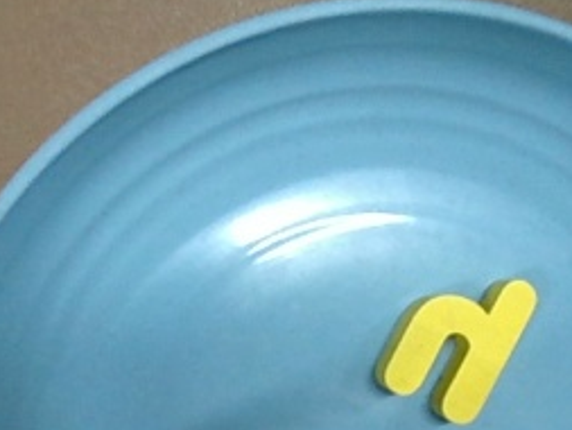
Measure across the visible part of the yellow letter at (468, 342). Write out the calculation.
True span ≈ 2.4 cm
Opposite edges: (408, 310), (507, 363)
Span in pixels = √((507 - 408)² + (363 - 310)²) = 112 px
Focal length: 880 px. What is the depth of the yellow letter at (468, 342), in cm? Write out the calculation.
Depth = focal length · true span / span in pixels = 880 · 2.4 / 112 = 18.9 cm
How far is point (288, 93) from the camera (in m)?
0.172
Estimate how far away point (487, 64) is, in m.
0.173
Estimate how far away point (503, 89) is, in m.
0.178
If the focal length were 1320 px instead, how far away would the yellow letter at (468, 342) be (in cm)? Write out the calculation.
Depth = focal length · true span / span in pixels = 1320 · 2.4 / 112 = 28.3 cm
